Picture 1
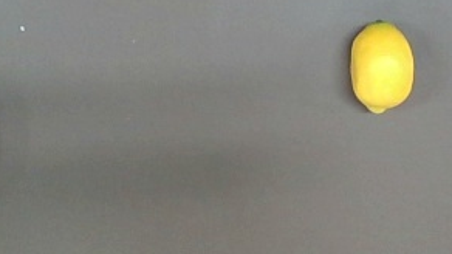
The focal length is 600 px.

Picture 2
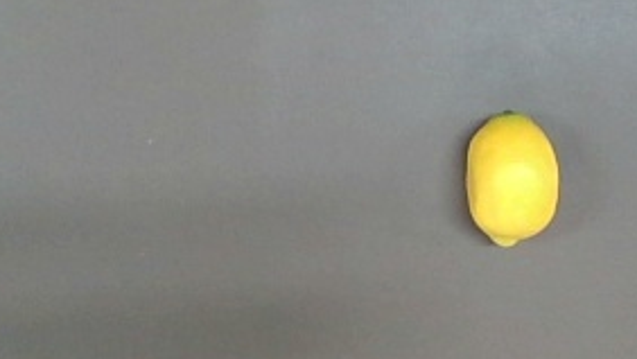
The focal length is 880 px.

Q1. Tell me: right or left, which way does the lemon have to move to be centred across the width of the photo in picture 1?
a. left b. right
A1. a

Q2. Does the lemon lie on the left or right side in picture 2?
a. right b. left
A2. a

